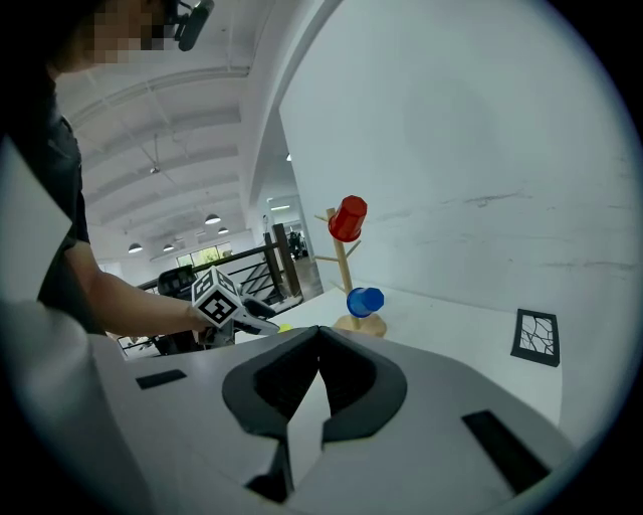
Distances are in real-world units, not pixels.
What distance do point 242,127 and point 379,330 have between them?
136.42 inches

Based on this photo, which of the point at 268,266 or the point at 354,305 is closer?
the point at 354,305

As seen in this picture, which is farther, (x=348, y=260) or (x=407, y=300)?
(x=348, y=260)

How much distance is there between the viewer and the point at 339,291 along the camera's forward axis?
2.296ft

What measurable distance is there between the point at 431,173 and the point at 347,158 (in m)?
0.366

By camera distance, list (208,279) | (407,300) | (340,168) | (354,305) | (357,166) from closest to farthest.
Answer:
(208,279) < (354,305) < (407,300) < (357,166) < (340,168)

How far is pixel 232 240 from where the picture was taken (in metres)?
4.518

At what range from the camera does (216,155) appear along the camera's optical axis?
278.9cm

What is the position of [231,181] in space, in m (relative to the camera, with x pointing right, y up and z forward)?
(-2.767, 2.284, 4.031)

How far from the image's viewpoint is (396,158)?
40.6 cm

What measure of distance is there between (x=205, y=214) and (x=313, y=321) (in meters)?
5.444

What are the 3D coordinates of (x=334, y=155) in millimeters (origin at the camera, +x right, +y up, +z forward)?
(62, 473, 641)

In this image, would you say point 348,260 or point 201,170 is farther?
point 201,170

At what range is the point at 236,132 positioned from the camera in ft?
7.834

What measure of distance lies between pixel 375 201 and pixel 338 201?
0.230 m

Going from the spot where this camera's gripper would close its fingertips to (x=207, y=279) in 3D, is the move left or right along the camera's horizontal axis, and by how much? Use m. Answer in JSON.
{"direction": "left", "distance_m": 0.207}

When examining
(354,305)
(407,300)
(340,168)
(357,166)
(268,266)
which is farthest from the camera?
(268,266)

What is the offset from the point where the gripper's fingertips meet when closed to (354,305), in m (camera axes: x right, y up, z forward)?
(0.083, -0.061, 0.225)

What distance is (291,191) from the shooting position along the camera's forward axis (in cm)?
398.7

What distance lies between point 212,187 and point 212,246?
1.849 meters

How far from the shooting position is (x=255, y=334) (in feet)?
0.969

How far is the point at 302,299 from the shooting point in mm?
2396

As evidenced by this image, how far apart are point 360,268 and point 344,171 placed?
45.6 cm

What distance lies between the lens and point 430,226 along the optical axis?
1.271 ft

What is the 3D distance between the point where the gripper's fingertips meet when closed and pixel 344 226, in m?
0.217

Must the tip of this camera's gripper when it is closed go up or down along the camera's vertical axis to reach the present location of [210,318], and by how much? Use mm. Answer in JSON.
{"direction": "down", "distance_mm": 60}

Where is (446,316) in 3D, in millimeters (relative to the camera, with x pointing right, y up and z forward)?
(344, -167, 329)
